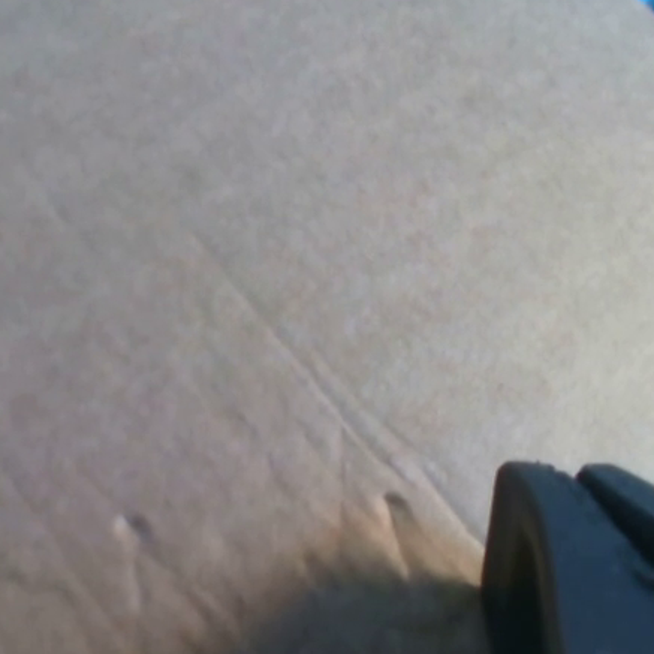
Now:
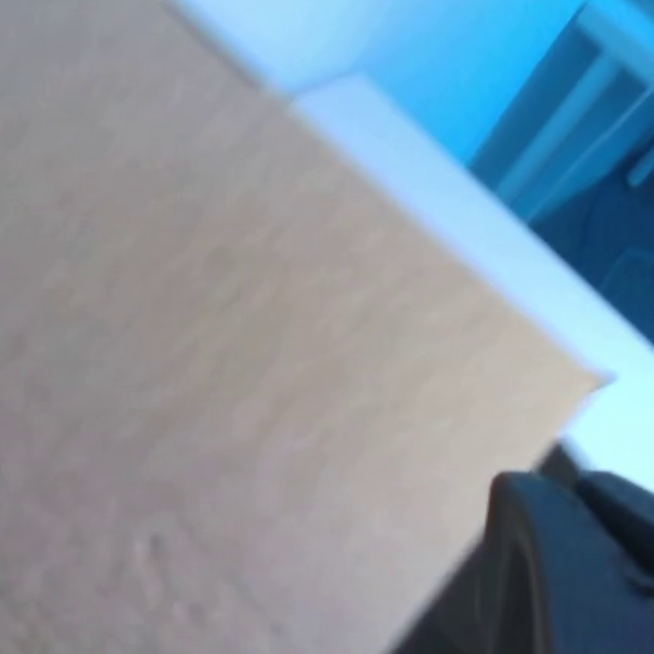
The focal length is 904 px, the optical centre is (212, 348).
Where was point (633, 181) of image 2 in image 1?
out of view
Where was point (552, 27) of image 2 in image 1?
out of view
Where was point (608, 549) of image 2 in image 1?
on the gripper
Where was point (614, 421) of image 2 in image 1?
out of view
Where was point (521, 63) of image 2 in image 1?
out of view
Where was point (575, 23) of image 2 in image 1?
out of view
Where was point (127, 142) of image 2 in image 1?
out of view
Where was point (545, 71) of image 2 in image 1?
out of view
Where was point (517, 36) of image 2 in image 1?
out of view
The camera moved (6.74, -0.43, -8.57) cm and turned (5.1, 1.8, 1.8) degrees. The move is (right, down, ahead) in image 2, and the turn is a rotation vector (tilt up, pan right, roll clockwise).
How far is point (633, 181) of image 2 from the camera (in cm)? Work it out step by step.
In image 1: out of view, so can't triangulate
Depth ~ 196.3 cm
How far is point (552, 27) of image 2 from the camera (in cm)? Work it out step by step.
In image 1: out of view, so can't triangulate
Depth ~ 105.8 cm
